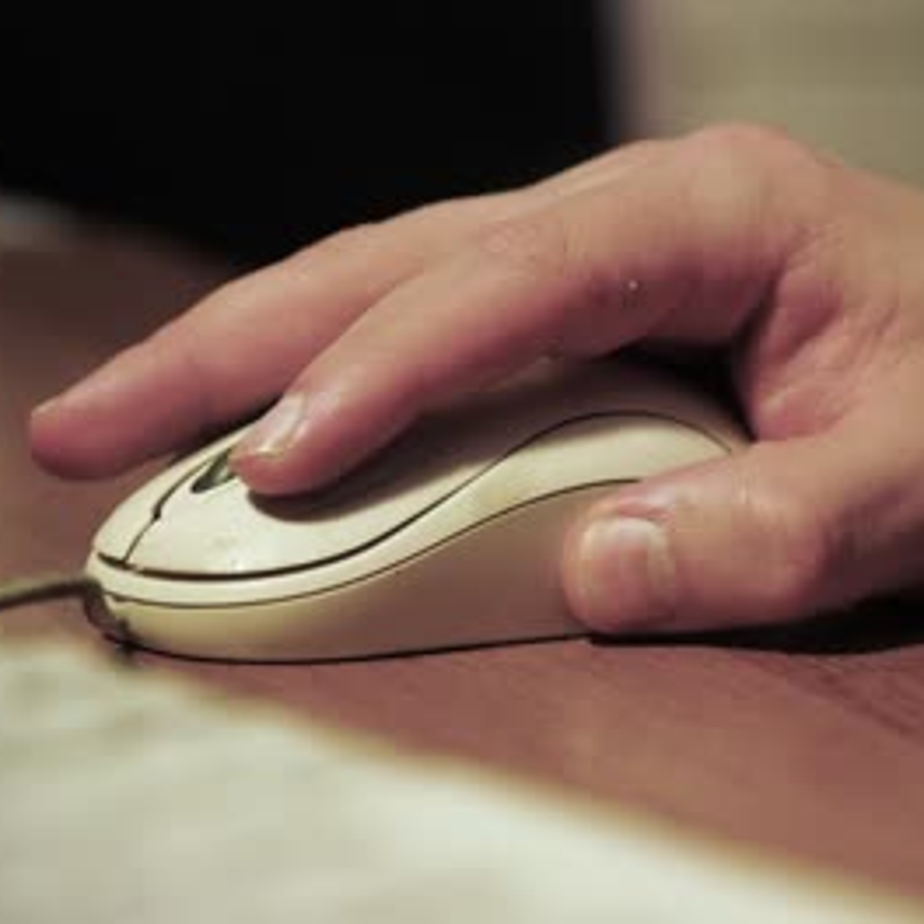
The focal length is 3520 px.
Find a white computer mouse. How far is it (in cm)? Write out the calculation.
Location: (397, 523)
Opposite edges: (96, 621), (733, 425)
Size in pixels = √((733 - 96)² + (621 - 425)²) = 666 px
Real size ≈ 10.4 cm
Depth = focal length × real size / size in pixels = 3520 × 10.4 / 666 = 55.0 cm
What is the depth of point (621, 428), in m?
0.575
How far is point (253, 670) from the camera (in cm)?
53.8
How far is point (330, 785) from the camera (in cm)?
39.5
